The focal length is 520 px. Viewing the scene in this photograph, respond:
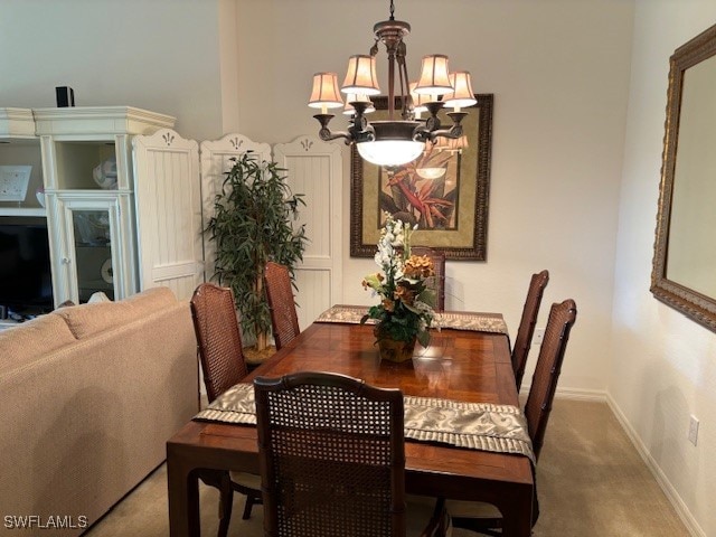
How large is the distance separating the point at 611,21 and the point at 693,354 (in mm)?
2296

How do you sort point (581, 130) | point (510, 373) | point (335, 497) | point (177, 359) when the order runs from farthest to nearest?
point (581, 130), point (177, 359), point (510, 373), point (335, 497)

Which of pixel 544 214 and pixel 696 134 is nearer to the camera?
pixel 696 134

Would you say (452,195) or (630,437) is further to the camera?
(452,195)

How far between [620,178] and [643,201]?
53 centimetres

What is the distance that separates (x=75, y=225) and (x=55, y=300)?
23.5 inches

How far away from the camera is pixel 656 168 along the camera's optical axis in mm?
2924

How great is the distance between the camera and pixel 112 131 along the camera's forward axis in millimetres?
3457

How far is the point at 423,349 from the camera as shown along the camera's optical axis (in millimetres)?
2371

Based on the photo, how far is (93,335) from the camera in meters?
2.28

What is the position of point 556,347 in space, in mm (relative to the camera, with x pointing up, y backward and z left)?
(-272, -1788, -685)

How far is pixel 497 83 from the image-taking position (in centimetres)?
364

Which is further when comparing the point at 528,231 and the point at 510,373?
the point at 528,231

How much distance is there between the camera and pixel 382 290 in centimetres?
214

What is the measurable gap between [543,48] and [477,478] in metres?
3.16

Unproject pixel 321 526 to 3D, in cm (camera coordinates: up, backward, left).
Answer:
(-70, -141, 10)

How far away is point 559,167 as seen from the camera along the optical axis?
3.65m

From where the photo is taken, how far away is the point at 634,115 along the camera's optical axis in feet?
11.0

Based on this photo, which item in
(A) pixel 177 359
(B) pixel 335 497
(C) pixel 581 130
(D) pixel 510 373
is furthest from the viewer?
(C) pixel 581 130

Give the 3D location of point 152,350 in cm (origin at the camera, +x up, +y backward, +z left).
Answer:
(-41, -257, 102)

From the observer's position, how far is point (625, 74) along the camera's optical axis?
3475 millimetres

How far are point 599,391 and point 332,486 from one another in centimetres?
307

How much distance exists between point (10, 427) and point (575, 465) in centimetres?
269
